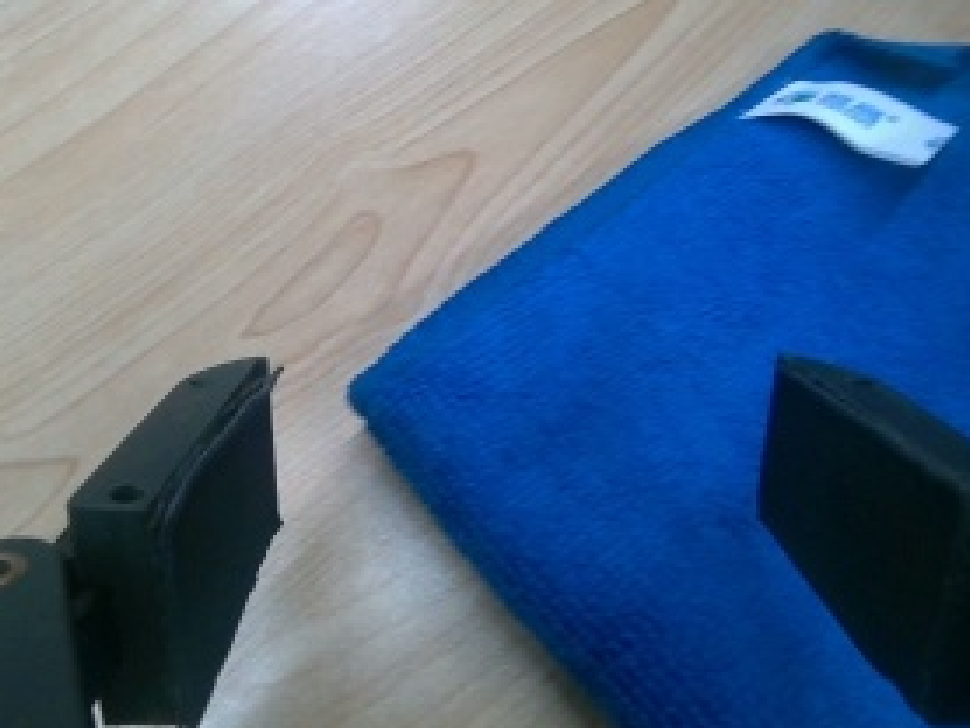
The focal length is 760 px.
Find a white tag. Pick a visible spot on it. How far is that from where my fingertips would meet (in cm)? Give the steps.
Where the fingertips would meet: at (503, 414), depth ≈ 11.4 cm
White tag: at (877, 124), depth ≈ 14.2 cm
Forward = object depth − fingertip depth = 14.2 − 11.4 = 2.8 cm
Right of the fingertips ≈ 7.3 cm
Down from the fingertips ≈ -5.3 cm
Straight-line distance = √(forward² + right² + down²) = √(2.8² + 7.3² + (-5.3)²) = 9.4 cm
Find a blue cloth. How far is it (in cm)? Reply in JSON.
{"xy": [565, 407], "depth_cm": 12.6}
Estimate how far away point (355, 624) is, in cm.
12.6
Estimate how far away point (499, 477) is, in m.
0.120
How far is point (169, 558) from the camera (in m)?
0.068
